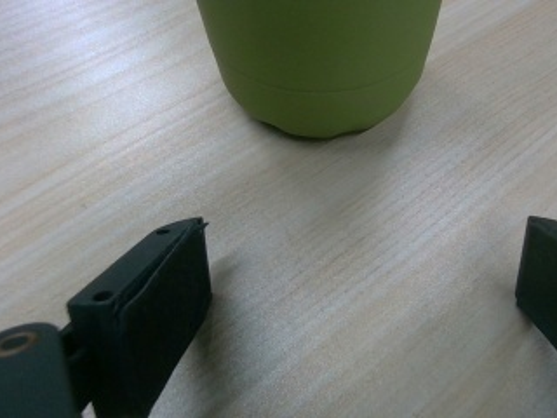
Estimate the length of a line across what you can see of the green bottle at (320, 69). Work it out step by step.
True size ≈ 6.1 cm
Edge pixels: (220, 69), (422, 69)
Apparent size = 422 - 220 = 202 px
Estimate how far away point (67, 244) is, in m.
0.109
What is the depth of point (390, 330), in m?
0.099
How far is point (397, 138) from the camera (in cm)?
12.9
